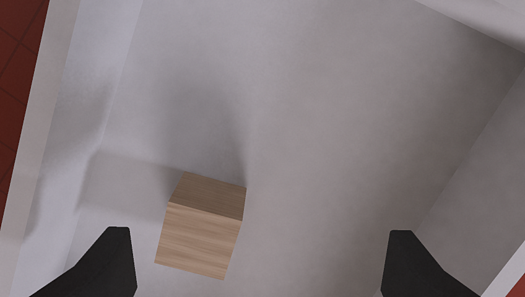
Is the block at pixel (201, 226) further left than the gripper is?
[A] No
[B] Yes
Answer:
B
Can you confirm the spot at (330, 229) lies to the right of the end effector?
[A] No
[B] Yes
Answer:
B
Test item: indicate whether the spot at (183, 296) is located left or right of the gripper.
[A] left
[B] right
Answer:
A
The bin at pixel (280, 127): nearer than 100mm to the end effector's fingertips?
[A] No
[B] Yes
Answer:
B
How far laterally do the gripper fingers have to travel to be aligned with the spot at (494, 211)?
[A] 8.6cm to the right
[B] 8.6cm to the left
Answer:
A
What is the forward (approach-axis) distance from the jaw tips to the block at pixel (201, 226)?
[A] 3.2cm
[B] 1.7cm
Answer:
A
